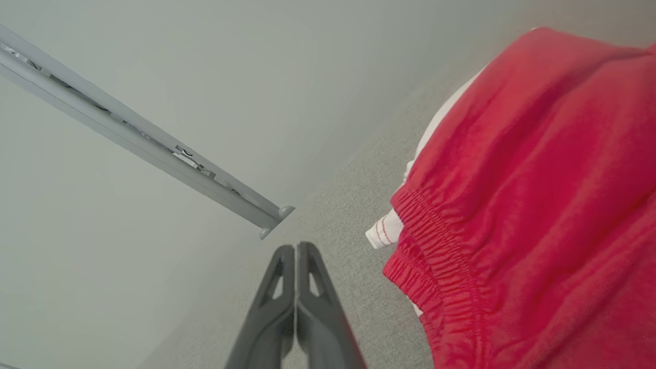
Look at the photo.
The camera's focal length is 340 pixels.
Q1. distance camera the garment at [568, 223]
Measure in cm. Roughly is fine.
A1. 13 centimetres

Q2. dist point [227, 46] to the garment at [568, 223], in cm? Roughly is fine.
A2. 58 centimetres

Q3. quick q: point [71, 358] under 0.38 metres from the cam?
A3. nope

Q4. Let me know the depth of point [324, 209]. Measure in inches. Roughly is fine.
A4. 15 inches

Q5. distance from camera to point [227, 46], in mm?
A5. 586 millimetres

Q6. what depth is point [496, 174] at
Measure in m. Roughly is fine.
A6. 0.16 metres

